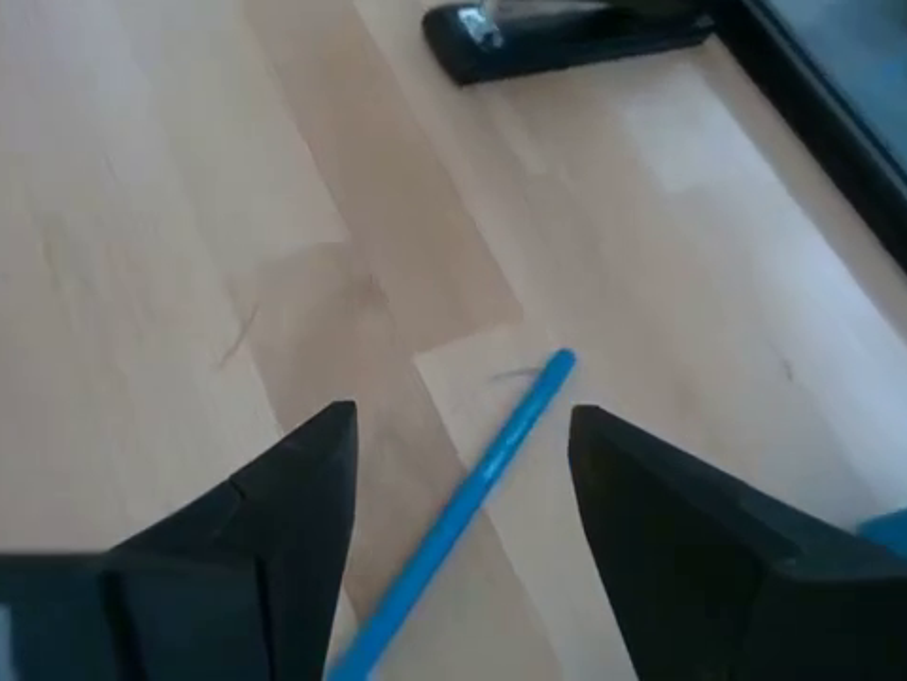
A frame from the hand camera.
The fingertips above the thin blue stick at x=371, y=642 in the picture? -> Yes
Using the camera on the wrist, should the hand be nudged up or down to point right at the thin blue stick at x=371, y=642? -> Down
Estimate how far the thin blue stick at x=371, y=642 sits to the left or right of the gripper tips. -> 0.019 m left
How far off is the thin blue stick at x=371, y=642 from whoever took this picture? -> 0.156 m
